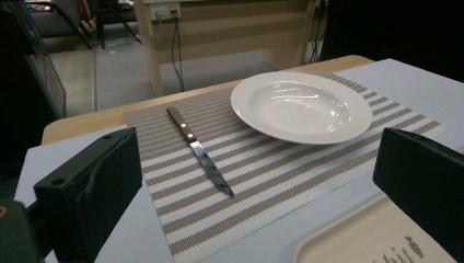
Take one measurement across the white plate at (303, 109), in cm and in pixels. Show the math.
Actual size ≈ 20.7 cm
Edges: (231, 96), (371, 119)
Size in pixels = √((371 − 231)² + (119 − 96)²) = 142 px
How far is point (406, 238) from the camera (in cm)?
22.7
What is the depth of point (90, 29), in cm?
315.9
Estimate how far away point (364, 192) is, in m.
0.275
